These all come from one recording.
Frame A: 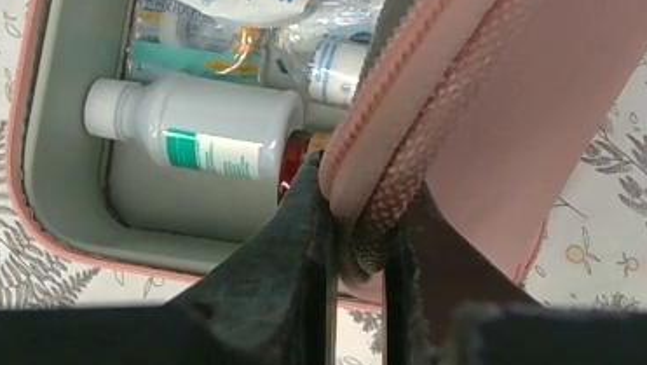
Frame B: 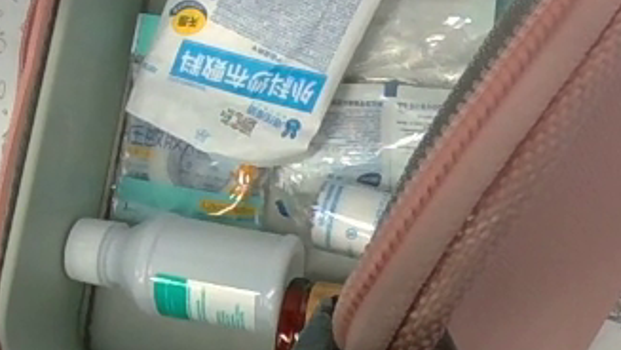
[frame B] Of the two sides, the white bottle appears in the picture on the left.
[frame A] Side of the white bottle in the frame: left.
